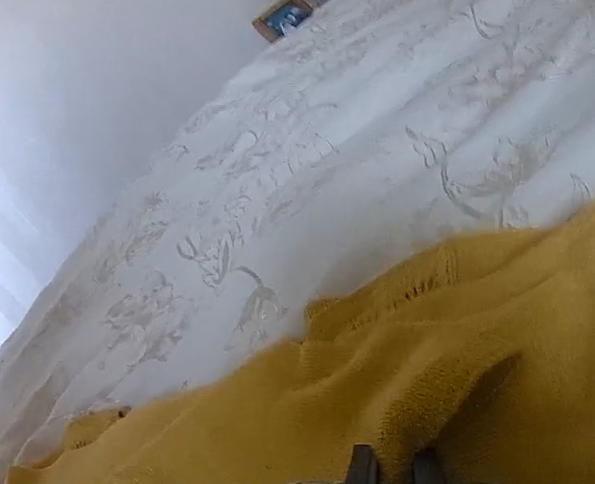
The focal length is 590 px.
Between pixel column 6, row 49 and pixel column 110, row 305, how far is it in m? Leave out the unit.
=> 1.19
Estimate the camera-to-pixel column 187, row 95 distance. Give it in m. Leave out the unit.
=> 1.61
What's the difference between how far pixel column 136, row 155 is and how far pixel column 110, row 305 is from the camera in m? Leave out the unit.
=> 1.02
